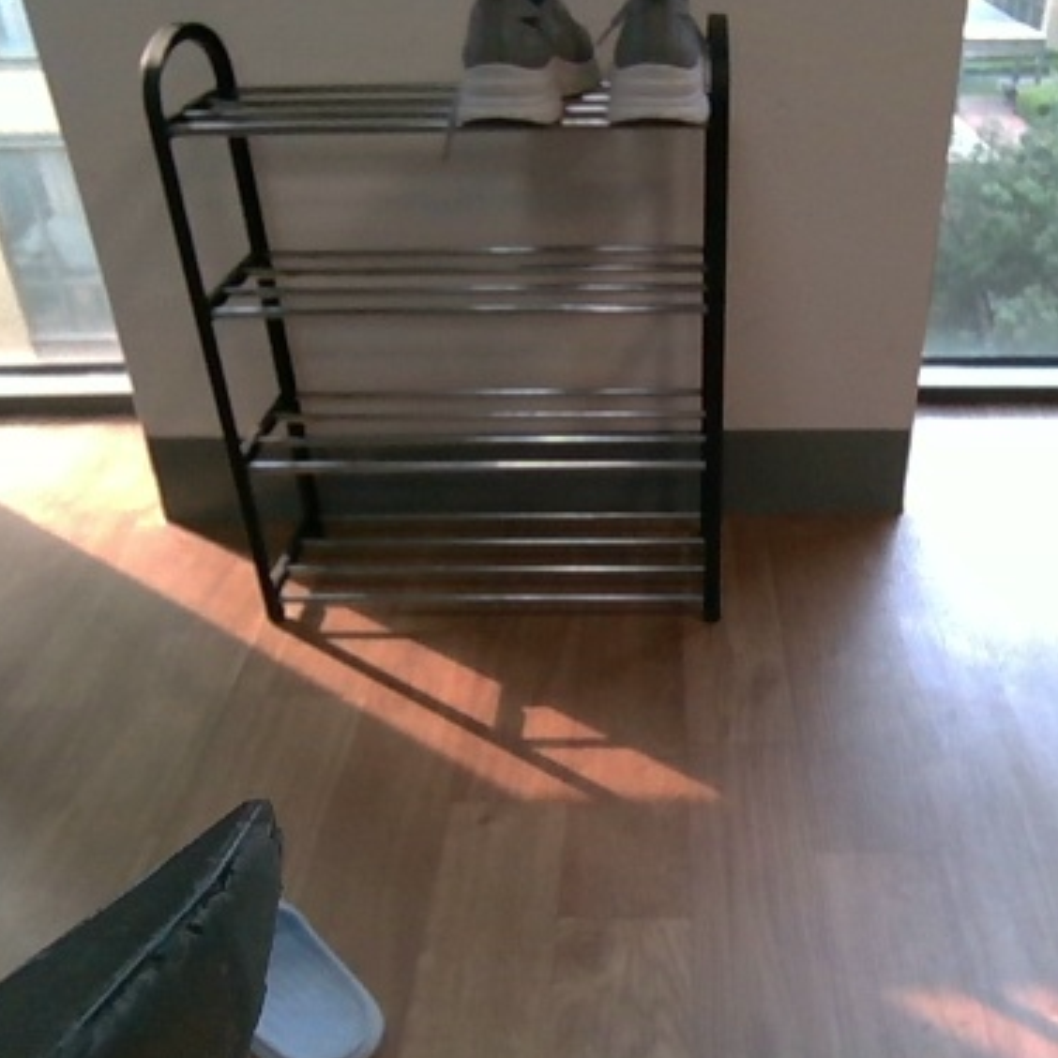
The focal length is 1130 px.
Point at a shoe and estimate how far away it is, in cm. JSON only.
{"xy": [659, 57], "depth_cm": 93.0}
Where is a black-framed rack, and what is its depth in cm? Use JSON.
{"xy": [347, 564], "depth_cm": 125.8}
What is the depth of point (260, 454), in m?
1.31
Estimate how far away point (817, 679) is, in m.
1.07
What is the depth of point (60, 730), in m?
1.02
